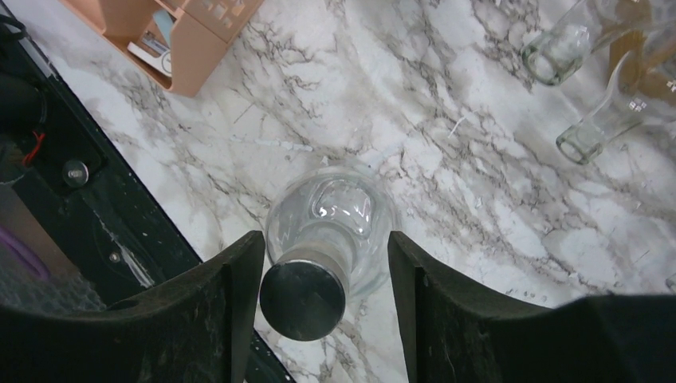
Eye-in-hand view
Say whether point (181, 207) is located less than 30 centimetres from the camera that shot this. Nope.
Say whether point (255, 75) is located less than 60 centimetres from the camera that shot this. Yep.
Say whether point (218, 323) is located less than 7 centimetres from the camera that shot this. Nope.
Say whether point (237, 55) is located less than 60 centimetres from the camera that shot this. Yep.
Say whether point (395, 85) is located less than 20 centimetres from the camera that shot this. Nope.
